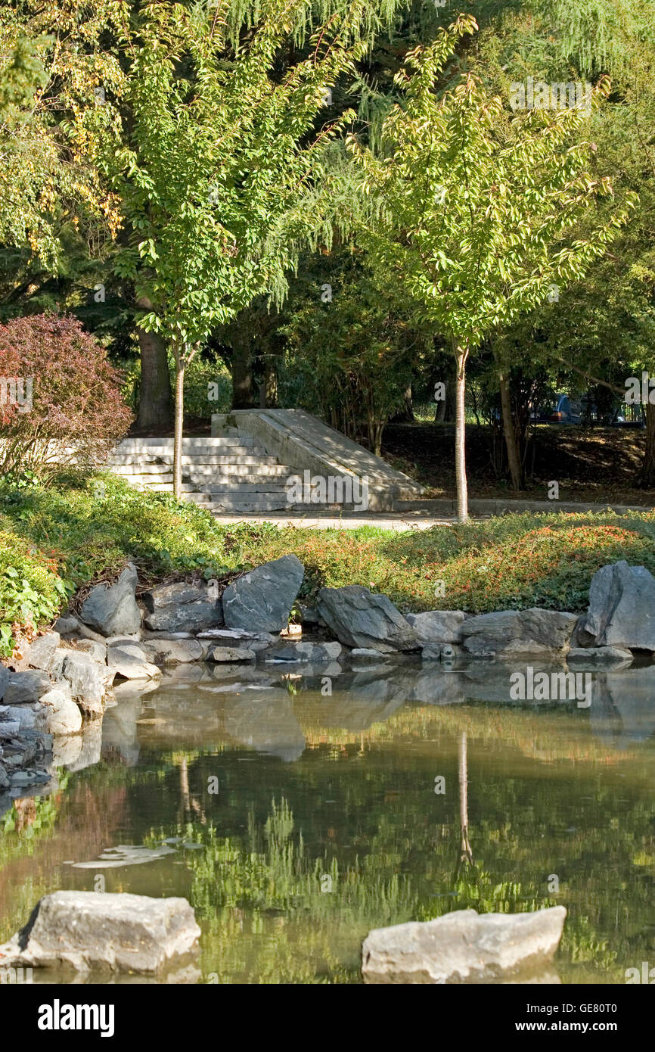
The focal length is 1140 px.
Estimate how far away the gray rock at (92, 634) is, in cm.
1110.2
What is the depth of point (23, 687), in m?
8.555
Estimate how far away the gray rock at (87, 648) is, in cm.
1066.4
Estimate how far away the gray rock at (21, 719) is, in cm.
798.0
